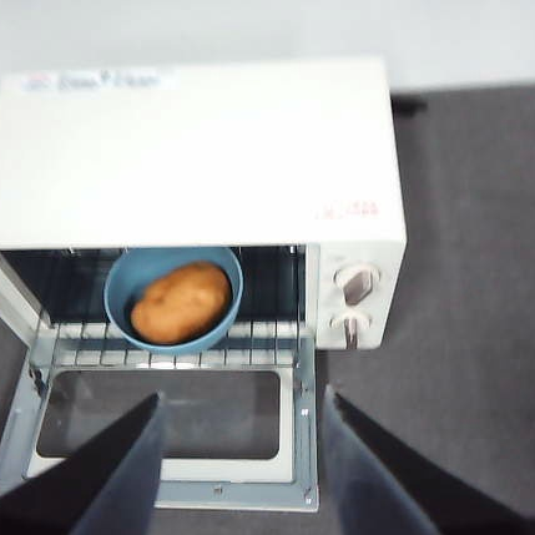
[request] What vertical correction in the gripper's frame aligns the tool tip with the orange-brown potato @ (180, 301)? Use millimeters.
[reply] Go 103 millimeters down.
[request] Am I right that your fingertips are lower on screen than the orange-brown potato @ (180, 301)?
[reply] Yes.
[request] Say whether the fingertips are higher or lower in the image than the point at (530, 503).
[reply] The fingertips are higher in the image.
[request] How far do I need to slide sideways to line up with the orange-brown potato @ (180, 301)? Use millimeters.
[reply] Maybe 59 millimeters to the left.
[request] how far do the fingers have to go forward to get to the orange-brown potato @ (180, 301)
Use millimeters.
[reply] 328 millimeters ahead.
